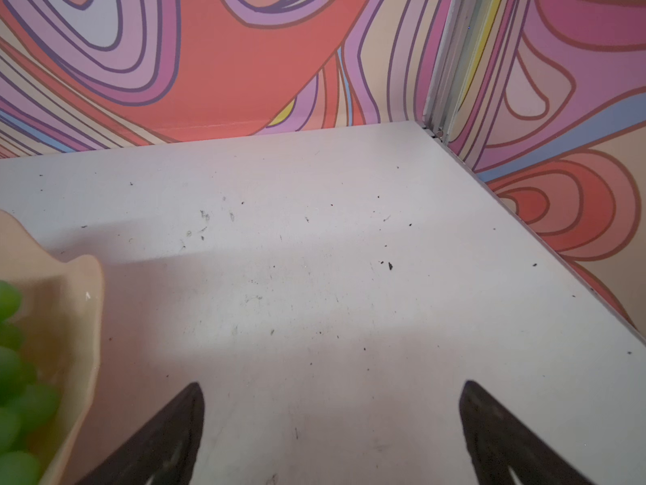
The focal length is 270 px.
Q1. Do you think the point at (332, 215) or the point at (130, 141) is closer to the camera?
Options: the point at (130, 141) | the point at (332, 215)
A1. the point at (332, 215)

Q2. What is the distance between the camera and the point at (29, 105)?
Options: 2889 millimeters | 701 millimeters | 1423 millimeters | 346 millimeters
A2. 346 millimeters

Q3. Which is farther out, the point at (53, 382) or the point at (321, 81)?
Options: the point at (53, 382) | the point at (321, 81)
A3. the point at (321, 81)

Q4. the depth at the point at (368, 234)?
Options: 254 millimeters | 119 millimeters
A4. 254 millimeters

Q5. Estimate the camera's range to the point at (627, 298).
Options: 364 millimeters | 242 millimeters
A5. 242 millimeters

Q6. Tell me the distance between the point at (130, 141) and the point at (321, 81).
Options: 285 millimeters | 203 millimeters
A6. 285 millimeters

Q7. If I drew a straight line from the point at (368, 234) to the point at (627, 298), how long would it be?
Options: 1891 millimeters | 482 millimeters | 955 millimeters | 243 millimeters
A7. 243 millimeters

